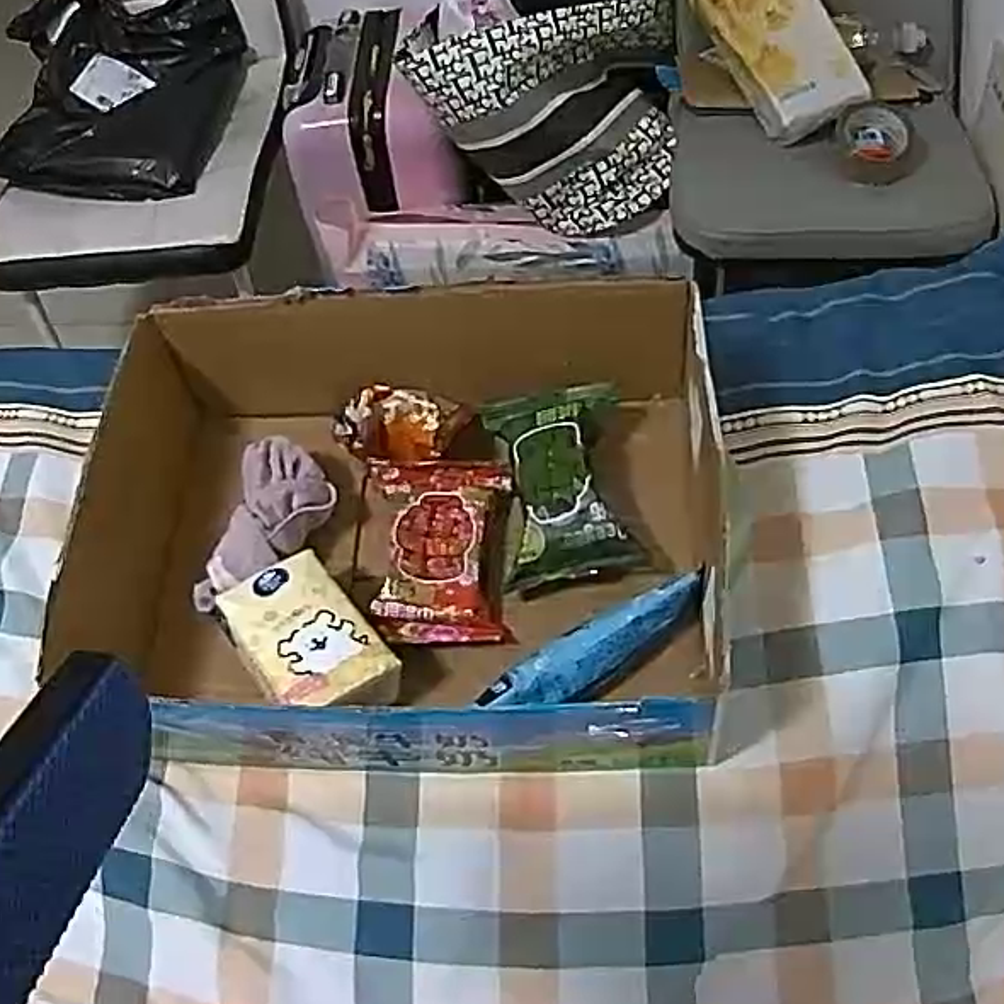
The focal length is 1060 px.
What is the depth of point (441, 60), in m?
1.192
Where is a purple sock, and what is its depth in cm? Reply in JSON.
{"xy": [278, 501], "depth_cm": 57.4}
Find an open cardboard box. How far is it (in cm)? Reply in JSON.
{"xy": [113, 475], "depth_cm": 54.7}
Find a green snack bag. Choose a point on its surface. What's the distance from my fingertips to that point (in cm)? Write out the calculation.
Where the fingertips would meet: at (583, 651), depth ≈ 12.9 cm
Green snack bag: at (564, 487), depth ≈ 56.4 cm
Ahead = object depth - fingertip depth = 56.4 - 12.9 = 43.5 cm
Right of the fingertips ≈ -0.7 cm
Down from the fingertips ≈ 3.2 cm
Straight-line distance = √(ahead² + right² + down²) = √(43.5² + (-0.7)² + 3.2²) = 43.6 cm
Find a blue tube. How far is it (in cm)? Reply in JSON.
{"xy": [589, 640], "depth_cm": 51.8}
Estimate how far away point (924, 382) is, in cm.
62.8
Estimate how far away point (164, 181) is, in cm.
128.3
